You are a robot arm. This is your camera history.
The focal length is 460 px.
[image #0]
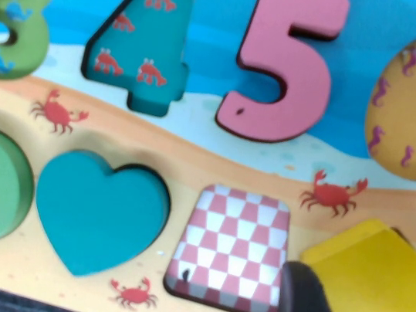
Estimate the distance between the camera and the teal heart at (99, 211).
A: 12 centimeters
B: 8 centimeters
B
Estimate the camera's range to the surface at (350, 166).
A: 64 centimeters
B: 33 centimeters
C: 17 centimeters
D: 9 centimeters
D
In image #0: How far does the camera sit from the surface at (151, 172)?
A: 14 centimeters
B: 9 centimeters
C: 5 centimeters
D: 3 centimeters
B
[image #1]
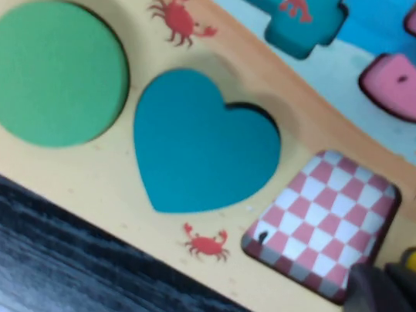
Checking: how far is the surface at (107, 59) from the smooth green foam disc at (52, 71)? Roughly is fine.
1 centimeter
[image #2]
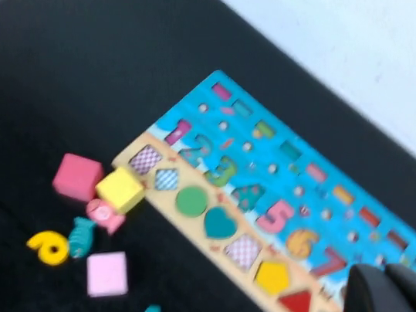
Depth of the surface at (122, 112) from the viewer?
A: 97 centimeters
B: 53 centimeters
B
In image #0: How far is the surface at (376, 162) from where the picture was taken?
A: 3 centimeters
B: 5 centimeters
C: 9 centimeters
C
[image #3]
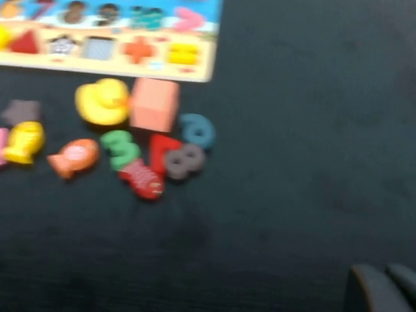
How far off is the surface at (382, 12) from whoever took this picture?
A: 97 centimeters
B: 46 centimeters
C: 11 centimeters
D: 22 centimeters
B
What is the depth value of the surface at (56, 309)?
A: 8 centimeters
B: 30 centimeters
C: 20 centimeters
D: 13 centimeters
B
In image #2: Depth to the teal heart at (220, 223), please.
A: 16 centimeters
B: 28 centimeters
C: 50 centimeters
C
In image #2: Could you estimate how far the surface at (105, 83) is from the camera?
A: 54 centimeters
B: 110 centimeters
A
